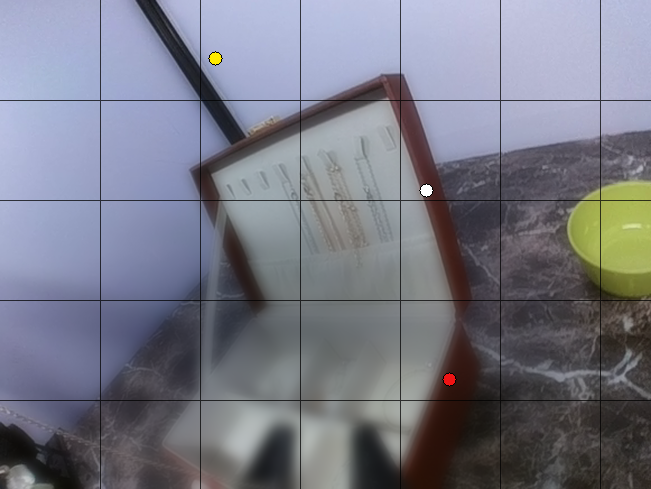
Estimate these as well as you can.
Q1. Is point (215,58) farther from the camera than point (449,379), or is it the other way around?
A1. Of point (215,58) and point (449,379), the more remote from the camera is point (215,58).

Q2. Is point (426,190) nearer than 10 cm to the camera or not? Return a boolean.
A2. false

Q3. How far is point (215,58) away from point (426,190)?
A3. Point (426,190) lies at a distance from point (215,58) of about 70.7 cm.

